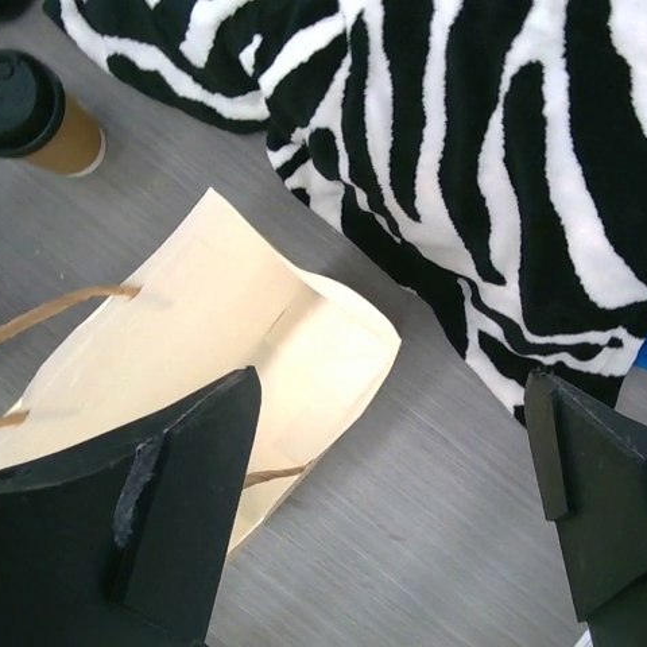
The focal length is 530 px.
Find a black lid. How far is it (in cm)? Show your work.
Pixel: (15, 95)
Endpoints: (16, 51), (16, 155)
Size in the image = 155 - 51 = 104 px
Real size: about 8.1 cm
Depth = focal length * real size / size in the image = 530 * 8.1 / 104 = 41.3 cm
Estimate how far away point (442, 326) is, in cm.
48.7
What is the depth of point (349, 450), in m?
0.49
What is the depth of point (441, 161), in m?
0.36
